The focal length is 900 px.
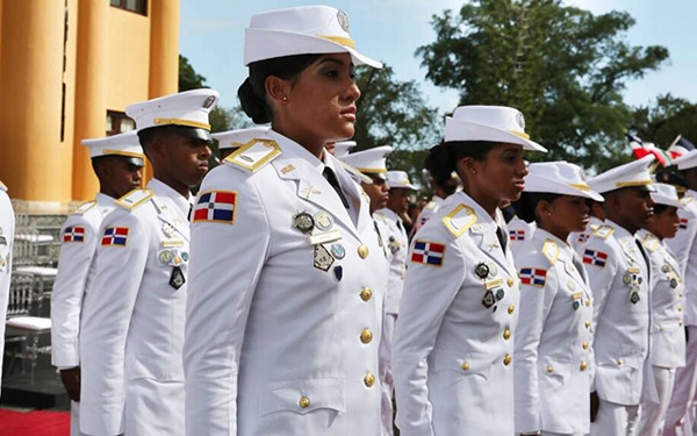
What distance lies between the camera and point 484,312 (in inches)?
141

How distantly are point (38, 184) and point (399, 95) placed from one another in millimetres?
32757

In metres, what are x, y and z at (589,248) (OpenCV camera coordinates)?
(1.44, 0.18, 5.36)

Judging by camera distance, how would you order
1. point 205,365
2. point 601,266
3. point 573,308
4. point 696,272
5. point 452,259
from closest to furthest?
point 205,365, point 452,259, point 573,308, point 601,266, point 696,272

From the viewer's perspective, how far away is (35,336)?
8.86 metres

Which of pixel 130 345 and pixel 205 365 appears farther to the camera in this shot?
pixel 130 345

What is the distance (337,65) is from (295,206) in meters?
0.42

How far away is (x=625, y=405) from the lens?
5.05 m

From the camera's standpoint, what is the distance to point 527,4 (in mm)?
42656

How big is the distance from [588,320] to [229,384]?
271cm

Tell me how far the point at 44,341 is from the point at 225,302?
319 inches

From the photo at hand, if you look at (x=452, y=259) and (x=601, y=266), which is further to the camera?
(x=601, y=266)

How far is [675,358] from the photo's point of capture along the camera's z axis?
646 cm

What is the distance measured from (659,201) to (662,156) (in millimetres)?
6296

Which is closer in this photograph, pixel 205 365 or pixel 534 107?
pixel 205 365

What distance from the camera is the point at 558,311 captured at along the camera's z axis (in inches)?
174

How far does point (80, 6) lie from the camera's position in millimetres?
16547

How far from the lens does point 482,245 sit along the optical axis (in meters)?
3.69

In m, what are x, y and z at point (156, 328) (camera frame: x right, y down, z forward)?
(-0.85, 0.49, 3.99)

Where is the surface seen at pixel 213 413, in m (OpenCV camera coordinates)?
(-0.34, 0.48, 2.22)

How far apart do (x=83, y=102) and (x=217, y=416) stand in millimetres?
15311

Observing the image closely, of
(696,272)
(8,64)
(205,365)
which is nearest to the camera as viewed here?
(205,365)

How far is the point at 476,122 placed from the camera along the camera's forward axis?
3.94 m
